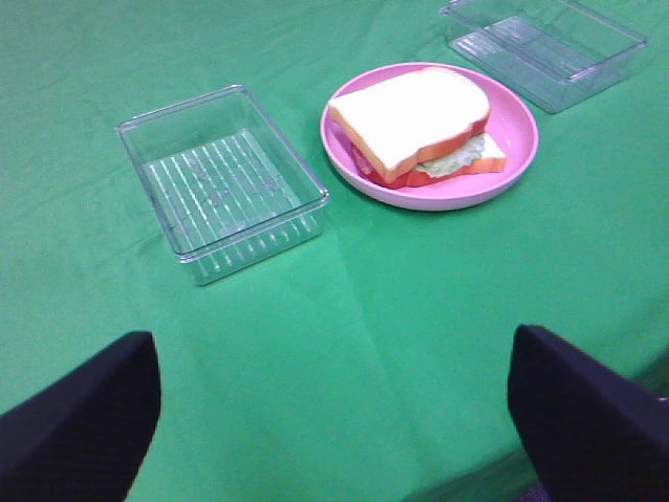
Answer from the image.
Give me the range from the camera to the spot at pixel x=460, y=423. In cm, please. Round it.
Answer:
36 centimeters
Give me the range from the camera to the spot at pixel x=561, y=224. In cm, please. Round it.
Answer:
46 centimeters
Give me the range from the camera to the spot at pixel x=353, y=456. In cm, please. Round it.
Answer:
35 centimeters
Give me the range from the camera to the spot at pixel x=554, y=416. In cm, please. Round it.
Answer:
10 centimeters
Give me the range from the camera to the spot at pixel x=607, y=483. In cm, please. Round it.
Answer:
9 centimeters
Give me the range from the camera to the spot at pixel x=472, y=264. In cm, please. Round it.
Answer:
44 centimeters
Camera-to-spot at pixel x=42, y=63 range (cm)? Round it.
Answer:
65 centimeters
